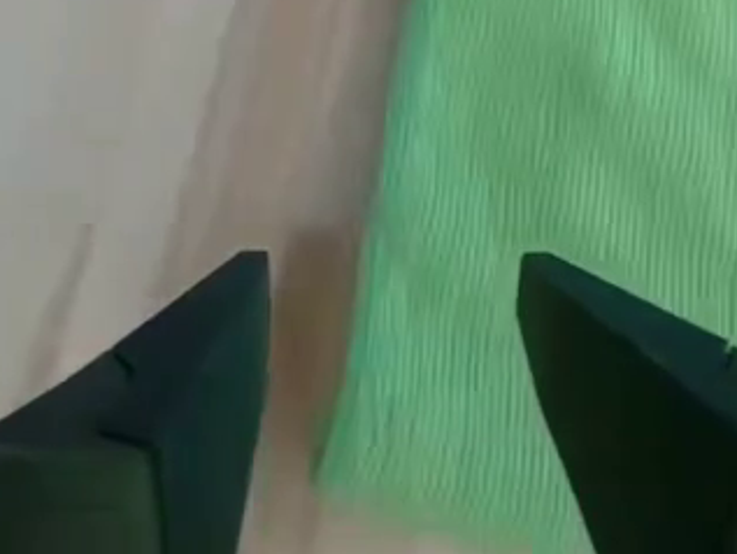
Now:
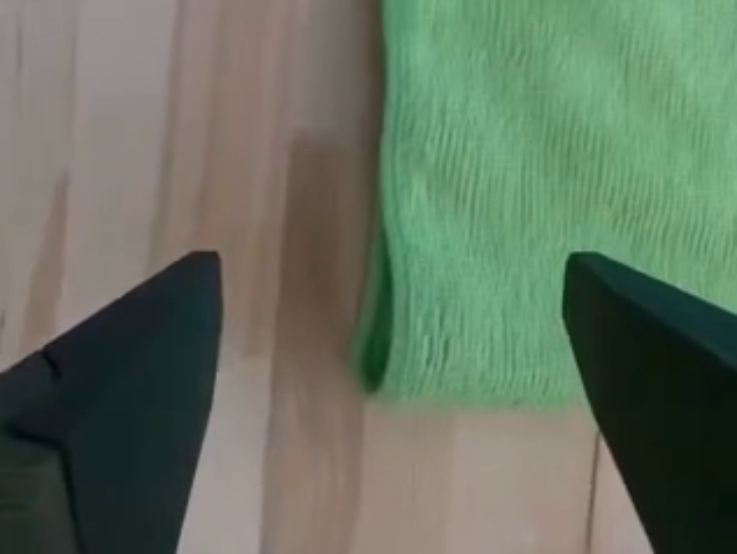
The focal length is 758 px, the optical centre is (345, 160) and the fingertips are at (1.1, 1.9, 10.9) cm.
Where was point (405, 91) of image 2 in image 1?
[396, 187]
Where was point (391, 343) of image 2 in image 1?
[348, 436]
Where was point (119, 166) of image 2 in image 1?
[134, 237]
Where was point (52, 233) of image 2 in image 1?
[69, 289]
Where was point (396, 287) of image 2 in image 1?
[358, 380]
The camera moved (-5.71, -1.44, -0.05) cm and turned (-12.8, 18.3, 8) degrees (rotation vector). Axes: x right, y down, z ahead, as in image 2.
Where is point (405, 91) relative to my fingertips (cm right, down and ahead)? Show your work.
Match in image 1: (396, 187)
Lens distortion: small
Corrected for the turn = (396, 187) rotated by (12.8, -18.3, -8) degrees = (139, 23)
Disparity in x = 139 - 405 = -266 px
Pixels from centre = 139 - 345 = -206 px
Depth = (focal length * move right - pixels from centre * move ahead) / disparity = (758 * (-5.71) - (-206) * (-0.05)) / (-266) = (-4328.18 - 10.3) / (-266) = -4338.48 / (-266) = 16.3 cm
Right of the camera = (x - centre x) * depth / focal length = (405 - 345) * 16.3 / 758 = 1.3 cm
Down from the camera = (y - centre y) * depth / focal length = (91 - 160) * 16.3 / 758 = -1.5 cm
From the fingertips = (right, down, depth) - fingertips = (1.3, -1.5, 16.3) - (1.1, 1.9, 10.9) = (0.2, -3.4, 5.4) cm
Between the fingers? no
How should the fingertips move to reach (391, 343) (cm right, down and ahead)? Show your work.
Match in image 1: (348, 436)
Lens distortion: small
Corrected for the turn = (348, 436) rotated by (12.8, -18.3, -8) degrees = (132, 277)
Disparity in x = 132 - 391 = -259 px
Pixels from centre = 132 - 345 = -213 px
Depth = (focal length * move right - pixels from centre * move ahead) / disparity = (758 * (-5.71) - (-213) * (-0.05)) / (-259) = (-4328.18 - 10.65) / (-259) = -4338.83 / (-259) = 16.8 cm
Right of the camera = (x - centre x) * depth / focal length = (391 - 345) * 16.8 / 758 = 1.0 cm
Down from the camera = (y - centre y) * depth / focal length = (343 - 160) * 16.8 / 758 = 4.1 cm
From the fingertips = (right, down, depth) - fingertips = (1.0, 4.1, 16.8) - (1.1, 1.9, 10.9) = (-0.1, 2.2, 5.9) cm
Between the fingers? no
